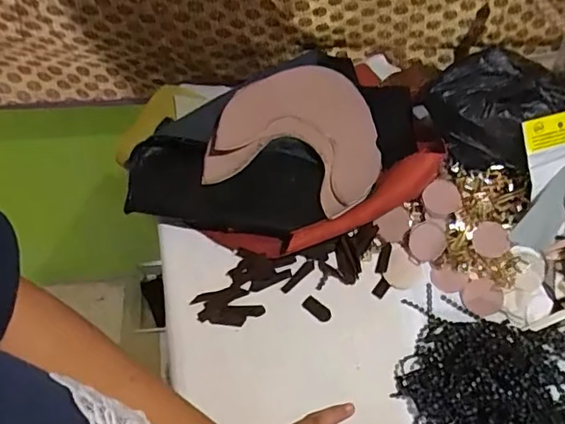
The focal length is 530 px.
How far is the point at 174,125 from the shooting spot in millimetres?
543

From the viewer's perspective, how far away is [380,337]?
0.476 meters

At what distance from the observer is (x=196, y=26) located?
569 mm

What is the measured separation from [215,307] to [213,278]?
0.026 m

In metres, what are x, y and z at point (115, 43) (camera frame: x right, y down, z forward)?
(-0.188, -0.188, 0.598)

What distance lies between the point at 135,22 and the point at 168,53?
0.061 meters

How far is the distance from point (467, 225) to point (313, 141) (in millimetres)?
170

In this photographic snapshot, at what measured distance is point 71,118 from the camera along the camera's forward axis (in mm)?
789

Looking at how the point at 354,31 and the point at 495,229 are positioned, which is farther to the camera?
the point at 354,31

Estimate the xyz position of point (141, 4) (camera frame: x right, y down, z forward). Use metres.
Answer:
(-0.143, -0.211, 0.541)

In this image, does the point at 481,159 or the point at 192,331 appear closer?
the point at 192,331

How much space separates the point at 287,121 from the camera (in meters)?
0.539

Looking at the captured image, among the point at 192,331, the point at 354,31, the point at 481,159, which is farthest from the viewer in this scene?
the point at 354,31

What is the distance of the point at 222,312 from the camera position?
482 mm

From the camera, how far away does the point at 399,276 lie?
501 mm

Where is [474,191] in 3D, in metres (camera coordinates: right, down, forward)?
(0.189, -0.020, 0.527)

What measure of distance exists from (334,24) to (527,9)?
21.6cm

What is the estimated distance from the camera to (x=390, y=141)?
56.5 cm

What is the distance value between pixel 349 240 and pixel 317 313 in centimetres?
7.9

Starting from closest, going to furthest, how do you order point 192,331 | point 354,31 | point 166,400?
point 166,400, point 192,331, point 354,31

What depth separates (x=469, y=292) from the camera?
494 millimetres

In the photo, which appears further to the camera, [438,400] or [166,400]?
[438,400]

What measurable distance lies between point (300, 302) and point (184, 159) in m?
0.177
